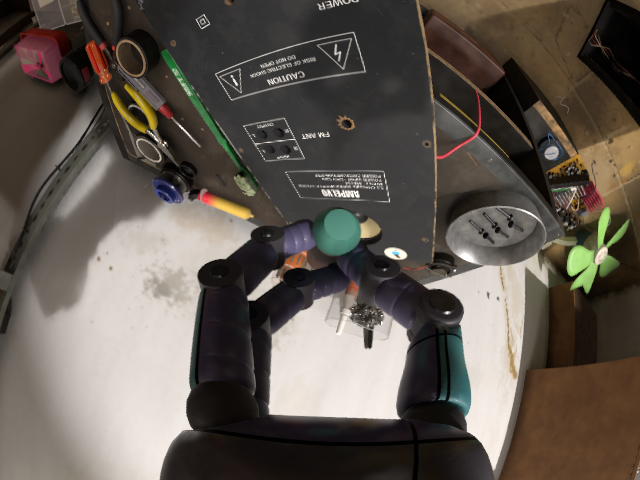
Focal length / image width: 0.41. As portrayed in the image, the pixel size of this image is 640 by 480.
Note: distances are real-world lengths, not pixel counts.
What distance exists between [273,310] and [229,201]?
306mm

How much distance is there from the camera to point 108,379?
0.253 m

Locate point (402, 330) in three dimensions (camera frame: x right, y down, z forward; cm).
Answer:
(15.4, 16.8, 45.2)

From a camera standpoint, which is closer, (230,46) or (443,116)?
(230,46)

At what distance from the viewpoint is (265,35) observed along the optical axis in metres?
0.105

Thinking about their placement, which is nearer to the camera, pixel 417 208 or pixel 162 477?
pixel 162 477

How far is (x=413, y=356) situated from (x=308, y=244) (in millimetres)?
48

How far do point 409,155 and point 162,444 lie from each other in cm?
46.0

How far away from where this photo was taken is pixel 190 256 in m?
0.362

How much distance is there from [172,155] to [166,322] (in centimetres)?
22.9

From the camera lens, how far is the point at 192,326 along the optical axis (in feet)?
1.087

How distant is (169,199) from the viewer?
326 millimetres

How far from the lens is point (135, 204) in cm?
35.0

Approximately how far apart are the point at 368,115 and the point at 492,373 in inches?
27.13

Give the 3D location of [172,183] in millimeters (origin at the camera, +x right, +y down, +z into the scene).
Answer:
(-197, -76, 307)

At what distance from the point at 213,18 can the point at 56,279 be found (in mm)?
431

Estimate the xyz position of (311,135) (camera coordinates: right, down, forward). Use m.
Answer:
(-0.006, -0.068, 0.162)

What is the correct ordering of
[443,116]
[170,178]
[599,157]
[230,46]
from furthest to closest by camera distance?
[599,157]
[170,178]
[443,116]
[230,46]

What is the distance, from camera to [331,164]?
180mm

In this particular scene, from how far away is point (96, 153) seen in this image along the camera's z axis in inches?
13.44

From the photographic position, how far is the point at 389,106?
125 millimetres

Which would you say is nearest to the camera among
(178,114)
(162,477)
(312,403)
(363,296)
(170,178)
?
(162,477)

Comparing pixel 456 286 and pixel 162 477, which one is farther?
pixel 456 286
